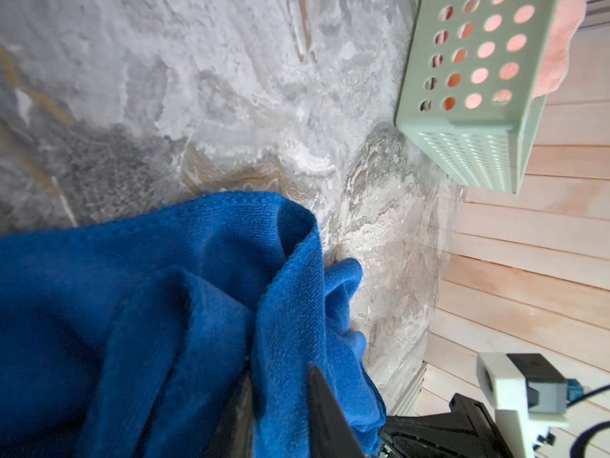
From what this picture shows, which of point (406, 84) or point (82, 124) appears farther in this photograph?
point (406, 84)

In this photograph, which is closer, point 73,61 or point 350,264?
point 73,61

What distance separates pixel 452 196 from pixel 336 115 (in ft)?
1.302

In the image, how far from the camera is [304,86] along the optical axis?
0.438ft

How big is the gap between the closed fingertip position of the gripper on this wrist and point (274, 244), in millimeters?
54

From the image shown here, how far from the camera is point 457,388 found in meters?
0.672

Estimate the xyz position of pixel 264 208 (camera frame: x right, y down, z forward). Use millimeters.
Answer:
(-19, -8, 116)

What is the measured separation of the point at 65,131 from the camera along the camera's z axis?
6.4 cm

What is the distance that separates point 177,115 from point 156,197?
0.028 m

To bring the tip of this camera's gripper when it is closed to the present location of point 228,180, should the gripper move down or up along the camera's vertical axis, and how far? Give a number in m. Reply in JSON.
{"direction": "up", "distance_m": 0.073}

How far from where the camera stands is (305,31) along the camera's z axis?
127mm

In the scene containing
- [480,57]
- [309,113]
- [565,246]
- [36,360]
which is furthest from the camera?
[565,246]

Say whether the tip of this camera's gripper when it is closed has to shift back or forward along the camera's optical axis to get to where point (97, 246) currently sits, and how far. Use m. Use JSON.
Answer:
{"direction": "back", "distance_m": 0.021}

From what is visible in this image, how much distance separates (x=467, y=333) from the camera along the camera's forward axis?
0.656 meters

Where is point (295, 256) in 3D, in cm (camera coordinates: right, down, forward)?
(-0.5, 1.2, 11.5)

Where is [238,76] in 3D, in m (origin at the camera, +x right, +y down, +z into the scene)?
(-0.027, -0.057, 0.103)

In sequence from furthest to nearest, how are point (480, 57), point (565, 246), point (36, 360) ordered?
point (565, 246)
point (480, 57)
point (36, 360)

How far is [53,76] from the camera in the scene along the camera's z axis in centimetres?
6.1

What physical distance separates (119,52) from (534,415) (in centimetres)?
31.7

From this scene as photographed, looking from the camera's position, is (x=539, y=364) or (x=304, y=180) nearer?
(x=304, y=180)

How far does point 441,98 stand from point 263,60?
148 millimetres

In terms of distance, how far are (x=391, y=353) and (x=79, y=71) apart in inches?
17.04

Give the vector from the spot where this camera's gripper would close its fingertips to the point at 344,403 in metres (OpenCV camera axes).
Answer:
(0.033, 0.044, 0.061)

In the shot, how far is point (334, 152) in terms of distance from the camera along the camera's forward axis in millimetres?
166

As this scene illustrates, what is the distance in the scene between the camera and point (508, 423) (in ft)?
0.715

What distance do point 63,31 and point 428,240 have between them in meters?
0.437

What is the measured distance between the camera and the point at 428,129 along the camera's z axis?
212 millimetres
